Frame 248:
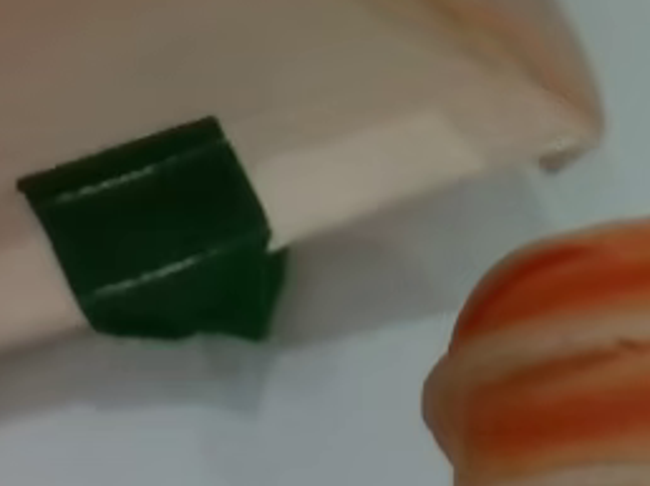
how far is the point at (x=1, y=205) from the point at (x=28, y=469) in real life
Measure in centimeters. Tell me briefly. Looks like 5.1 cm.
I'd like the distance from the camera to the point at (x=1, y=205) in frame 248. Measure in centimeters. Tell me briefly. Roughly 28.2 cm from the viewpoint.
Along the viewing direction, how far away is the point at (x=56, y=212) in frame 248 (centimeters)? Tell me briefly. Approximately 28.3 cm.
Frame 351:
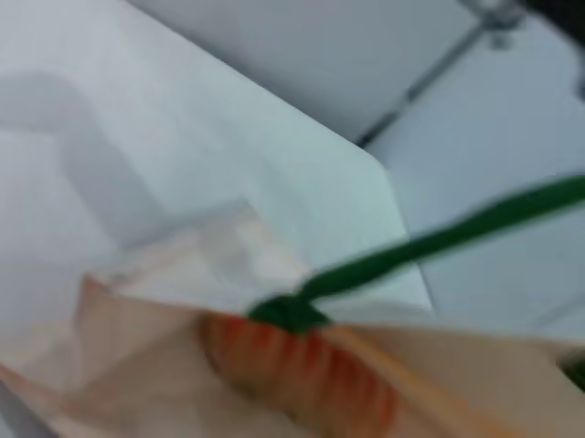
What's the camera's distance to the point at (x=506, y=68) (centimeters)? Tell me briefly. It's roughly 63.2 cm from the lens.
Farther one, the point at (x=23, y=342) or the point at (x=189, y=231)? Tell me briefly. The point at (x=189, y=231), I'd say.
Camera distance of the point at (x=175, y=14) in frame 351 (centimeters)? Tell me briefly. The point at (x=175, y=14) in frame 351 sits about 58.6 cm away.
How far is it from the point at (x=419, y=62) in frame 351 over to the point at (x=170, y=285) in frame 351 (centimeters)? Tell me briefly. Just about 46.5 cm.
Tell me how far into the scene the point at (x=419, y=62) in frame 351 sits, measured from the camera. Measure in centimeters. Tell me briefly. The camera is 67.7 cm from the point at (x=419, y=62) in frame 351.
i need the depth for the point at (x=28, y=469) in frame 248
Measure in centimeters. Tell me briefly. The point at (x=28, y=469) in frame 248 sits about 25.9 cm away.
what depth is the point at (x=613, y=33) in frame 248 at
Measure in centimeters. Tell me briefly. 35.4 cm.
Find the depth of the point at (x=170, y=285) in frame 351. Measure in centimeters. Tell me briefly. It's about 34.3 cm away.
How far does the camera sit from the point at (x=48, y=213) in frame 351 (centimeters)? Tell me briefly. About 32.5 cm from the camera.
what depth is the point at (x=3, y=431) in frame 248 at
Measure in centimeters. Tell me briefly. Around 26.2 cm.
